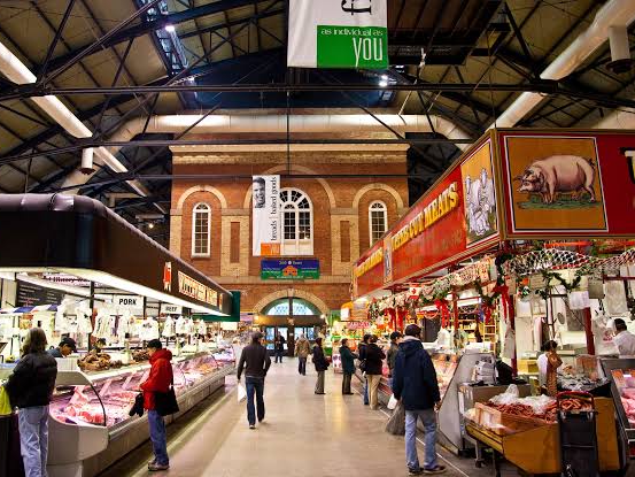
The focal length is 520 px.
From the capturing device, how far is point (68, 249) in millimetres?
4337

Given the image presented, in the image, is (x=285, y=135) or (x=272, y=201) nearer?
(x=272, y=201)

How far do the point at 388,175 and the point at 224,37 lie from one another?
30.3 feet

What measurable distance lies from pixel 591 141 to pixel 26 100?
48.6 ft

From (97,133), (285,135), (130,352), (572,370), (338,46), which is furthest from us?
(285,135)

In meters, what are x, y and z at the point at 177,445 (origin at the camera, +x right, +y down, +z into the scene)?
(-1.88, 2.77, 6.92)

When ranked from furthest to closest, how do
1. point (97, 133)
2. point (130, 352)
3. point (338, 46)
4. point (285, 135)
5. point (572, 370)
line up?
point (285, 135)
point (97, 133)
point (130, 352)
point (338, 46)
point (572, 370)

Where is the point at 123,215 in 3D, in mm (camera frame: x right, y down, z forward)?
(-11717, -1388, 30894)

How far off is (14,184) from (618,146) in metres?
20.0

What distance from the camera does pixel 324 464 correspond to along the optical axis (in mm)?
6105

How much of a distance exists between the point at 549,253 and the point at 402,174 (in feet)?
64.4

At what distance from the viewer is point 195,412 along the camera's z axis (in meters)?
9.91

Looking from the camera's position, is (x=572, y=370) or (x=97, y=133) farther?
(x=97, y=133)

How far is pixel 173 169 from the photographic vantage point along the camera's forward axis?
2511cm

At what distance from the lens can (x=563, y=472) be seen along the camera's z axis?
4679mm

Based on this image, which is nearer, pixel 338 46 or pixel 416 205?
pixel 338 46

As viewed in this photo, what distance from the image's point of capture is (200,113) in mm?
22939

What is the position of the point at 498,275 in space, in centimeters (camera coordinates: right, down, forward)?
(210, 43, 627)

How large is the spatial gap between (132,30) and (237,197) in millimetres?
12758

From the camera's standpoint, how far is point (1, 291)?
1973 cm

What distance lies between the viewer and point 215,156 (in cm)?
2512

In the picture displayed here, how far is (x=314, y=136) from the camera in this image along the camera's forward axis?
23.5 metres

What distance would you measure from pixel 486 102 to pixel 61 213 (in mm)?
17285
